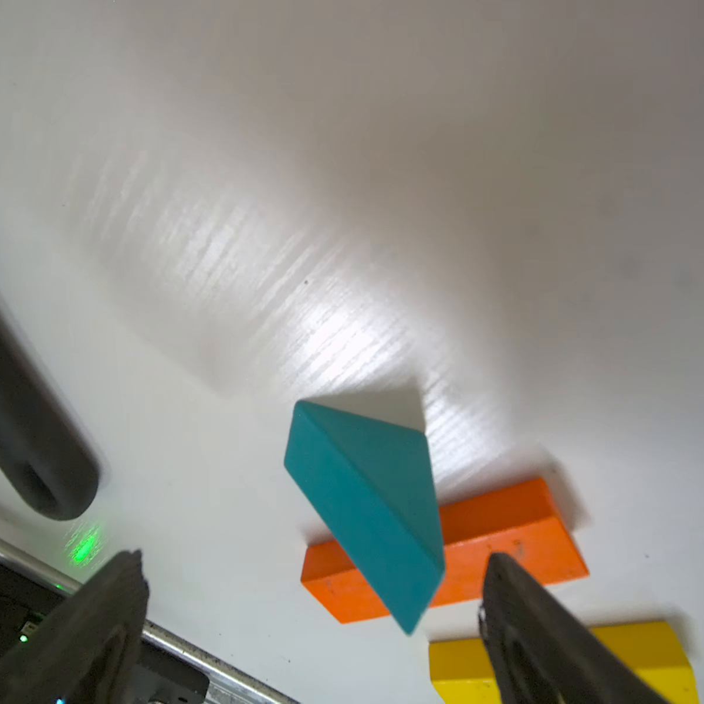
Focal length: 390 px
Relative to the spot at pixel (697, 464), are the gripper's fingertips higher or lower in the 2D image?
Lower.
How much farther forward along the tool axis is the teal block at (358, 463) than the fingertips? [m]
0.018 metres.
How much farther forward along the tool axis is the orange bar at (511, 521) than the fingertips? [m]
0.018 metres.
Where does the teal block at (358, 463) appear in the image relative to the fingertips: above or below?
Above.
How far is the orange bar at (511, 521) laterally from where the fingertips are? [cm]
Right 5.7 centimetres.
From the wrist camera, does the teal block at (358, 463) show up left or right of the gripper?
Right.
